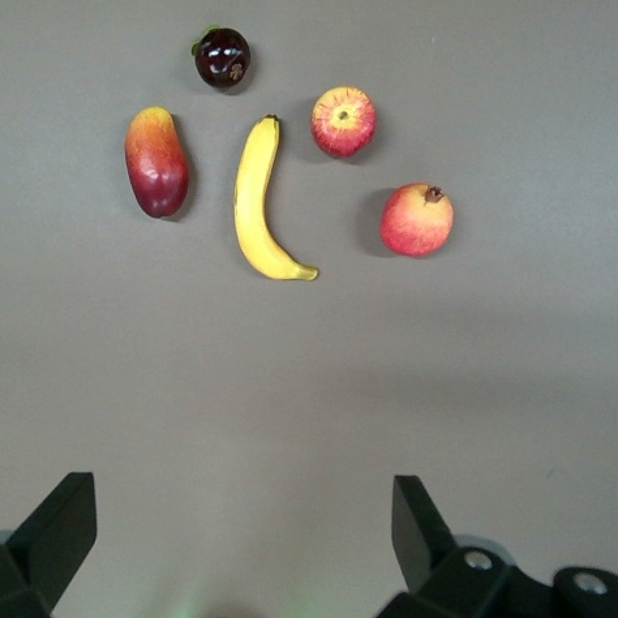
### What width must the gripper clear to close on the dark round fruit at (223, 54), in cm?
6.2 cm wide.

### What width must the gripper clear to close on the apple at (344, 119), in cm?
6.7 cm wide.

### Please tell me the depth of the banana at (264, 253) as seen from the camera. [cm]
Roughly 58.1 cm.

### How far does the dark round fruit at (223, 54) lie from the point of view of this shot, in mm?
Depth: 538 mm.

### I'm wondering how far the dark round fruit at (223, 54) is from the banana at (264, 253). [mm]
Approximately 218 mm.

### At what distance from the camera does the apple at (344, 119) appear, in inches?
I'd estimate 20.6 in.

